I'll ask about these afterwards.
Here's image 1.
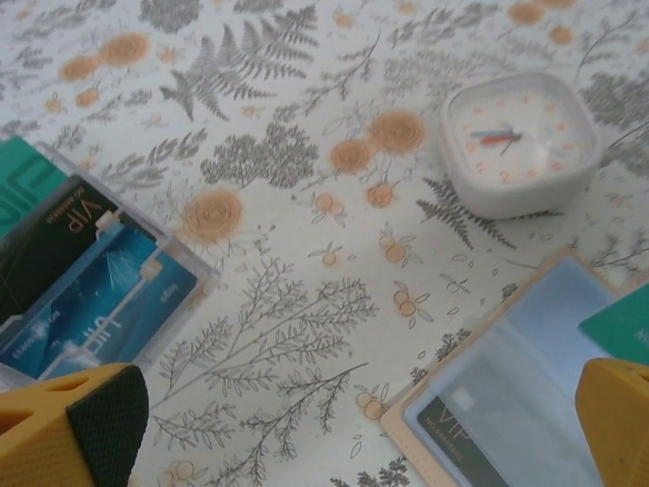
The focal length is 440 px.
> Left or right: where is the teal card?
left
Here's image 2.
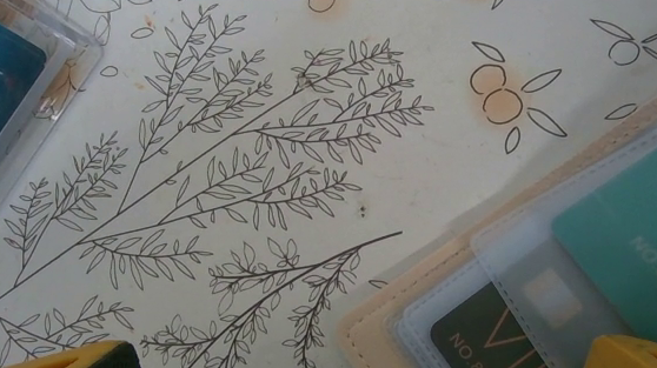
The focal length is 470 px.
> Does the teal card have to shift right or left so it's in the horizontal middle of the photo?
left
